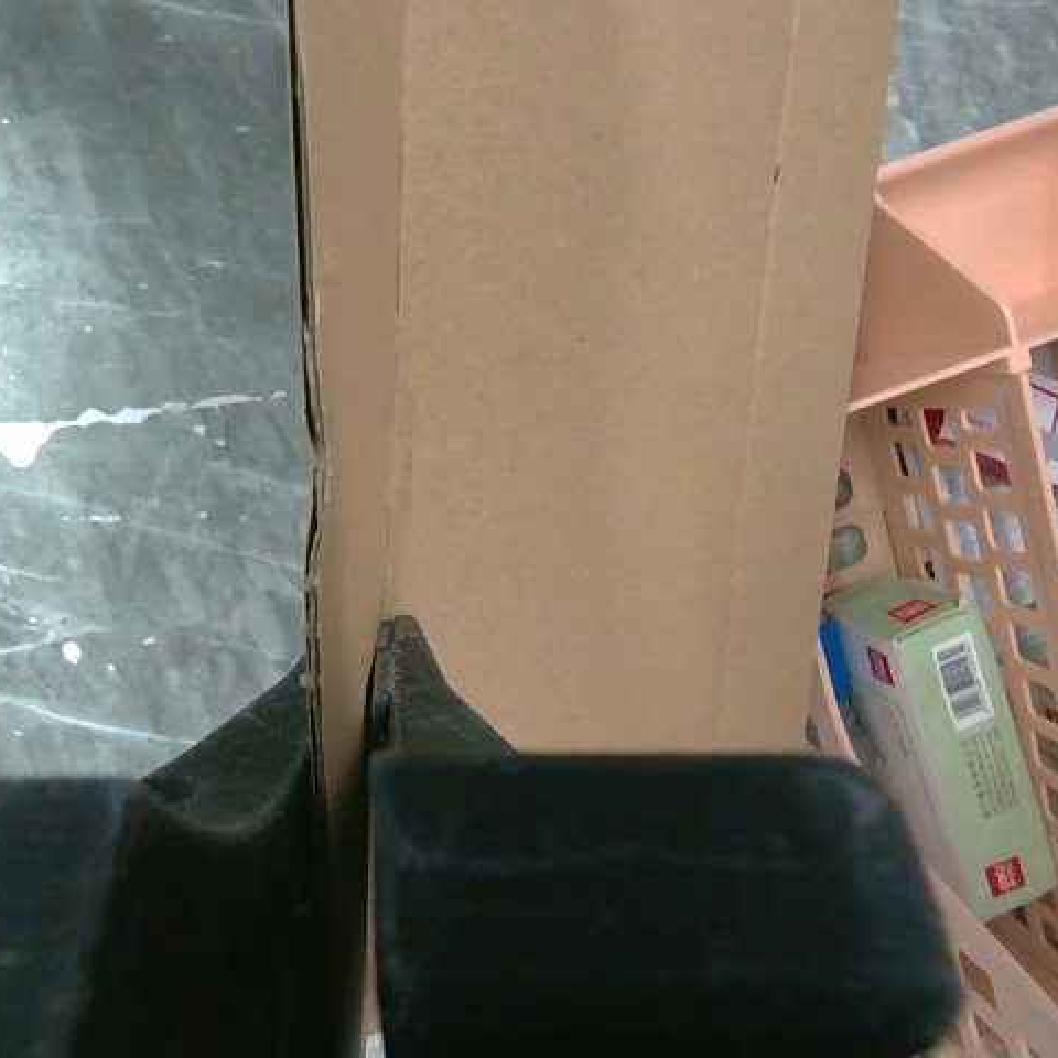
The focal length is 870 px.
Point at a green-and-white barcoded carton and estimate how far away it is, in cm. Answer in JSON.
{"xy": [940, 739], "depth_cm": 29.3}
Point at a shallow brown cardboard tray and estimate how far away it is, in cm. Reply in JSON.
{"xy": [587, 214], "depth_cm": 17.6}
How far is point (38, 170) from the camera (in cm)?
29.7
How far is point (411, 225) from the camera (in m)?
0.169
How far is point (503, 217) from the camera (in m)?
0.172
